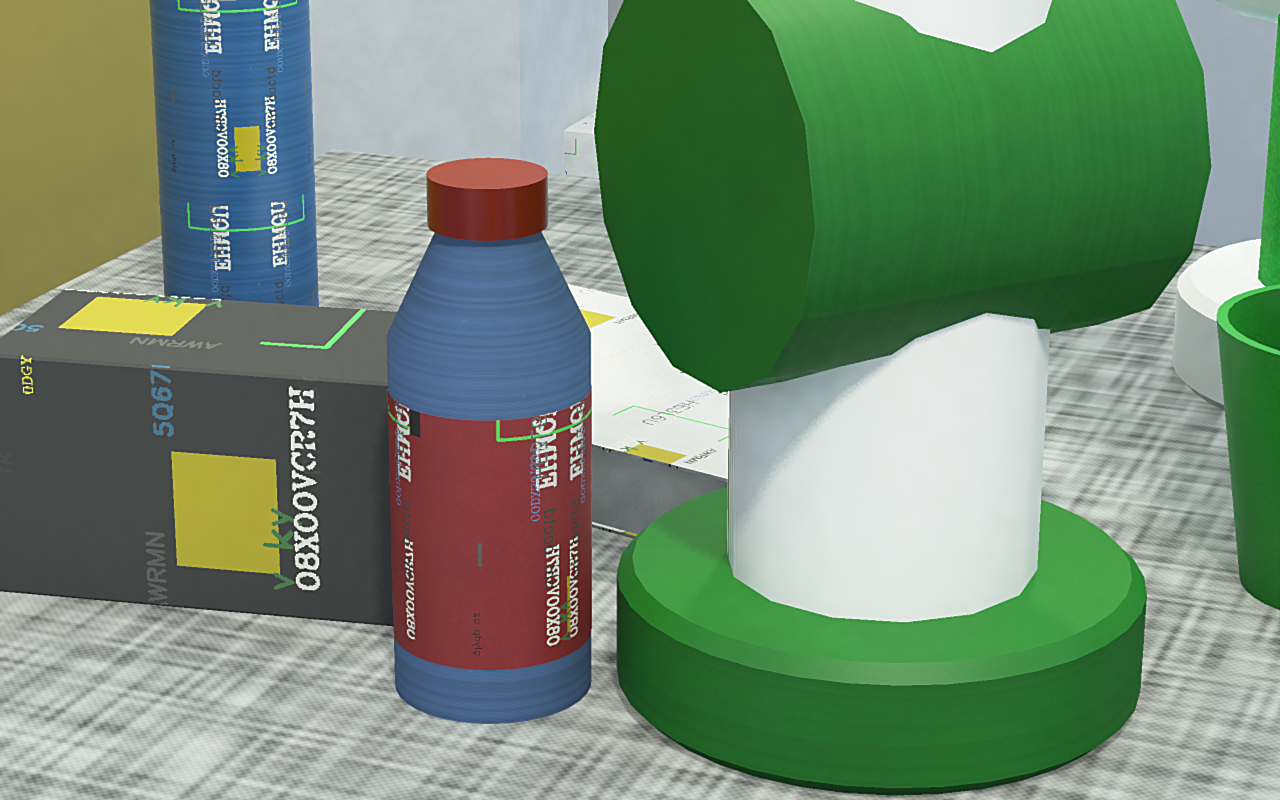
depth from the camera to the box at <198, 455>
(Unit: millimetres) 796 millimeters or so.
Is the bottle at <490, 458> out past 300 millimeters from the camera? yep
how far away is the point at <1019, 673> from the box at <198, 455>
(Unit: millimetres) 236 millimeters
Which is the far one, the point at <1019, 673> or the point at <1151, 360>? The point at <1151, 360>, by depth.
